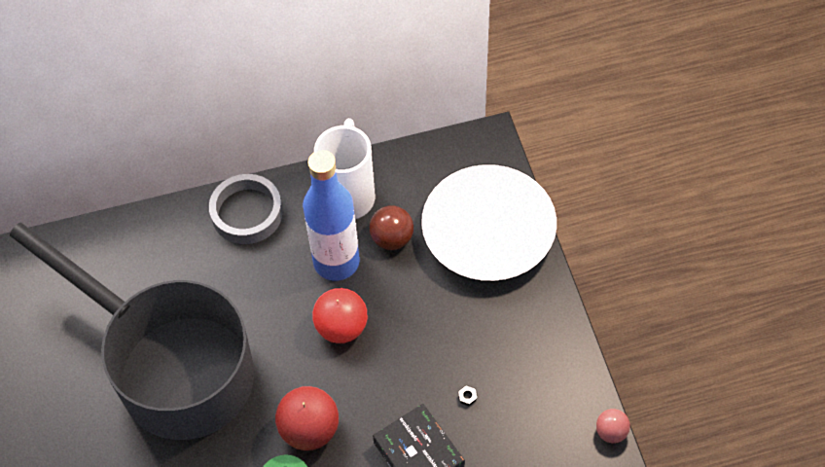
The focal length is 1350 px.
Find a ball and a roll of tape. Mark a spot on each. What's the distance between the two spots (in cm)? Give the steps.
Ball: pixel (613, 425), depth ≈ 157.5 cm
Roll of tape: pixel (235, 187), depth ≈ 178.8 cm
Offset in the image plane ≈ 55.0 cm
Depth offset = 178.8 − 157.5 = 21.3 cm
Distance = √(offset in the image plane² + depth offset²) = √(55.0² + 21.3²) = 59.0 cm
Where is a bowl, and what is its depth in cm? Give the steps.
Position in the image: (488, 222)
Edges: (422, 222), (555, 222)
Apparent span = 555 − 422 = 133 px
Real span ≈ 17.1 cm
Distance = focal length × real span ÷ apparent span = 1350 × 17.1 ÷ 133 = 173.6 cm
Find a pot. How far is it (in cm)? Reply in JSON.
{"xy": [166, 348], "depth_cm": 167.7}
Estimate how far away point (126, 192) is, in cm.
199.8
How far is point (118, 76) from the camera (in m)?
1.774
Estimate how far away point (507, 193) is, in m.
1.771
